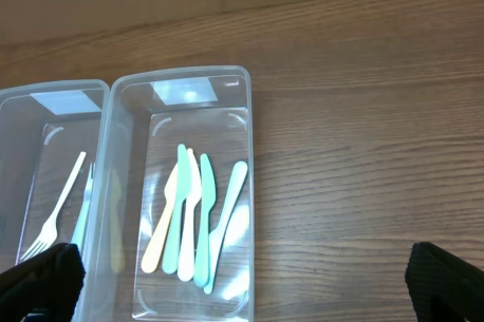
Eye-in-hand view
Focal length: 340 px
[INFO] forward reach from the jaw tips to the pale green plastic knife @ (x=171, y=252): 0.272 m
[INFO] lateral move to align with the pale green plastic knife @ (x=171, y=252): left 0.092 m
